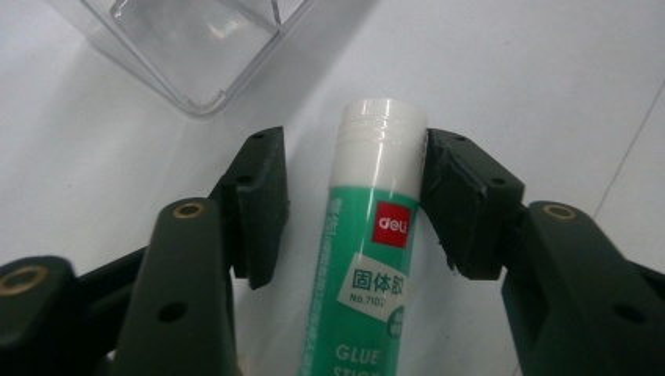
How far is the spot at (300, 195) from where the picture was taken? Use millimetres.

Close to 111 millimetres.

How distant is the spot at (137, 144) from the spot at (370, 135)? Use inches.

It comes to 3.2 inches.

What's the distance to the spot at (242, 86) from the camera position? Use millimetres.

The camera is 119 millimetres from the spot at (242, 86).

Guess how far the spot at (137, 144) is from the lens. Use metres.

I'd estimate 0.115 metres.

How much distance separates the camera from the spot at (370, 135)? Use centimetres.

It's 9.0 centimetres away.

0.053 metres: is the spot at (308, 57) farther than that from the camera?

yes

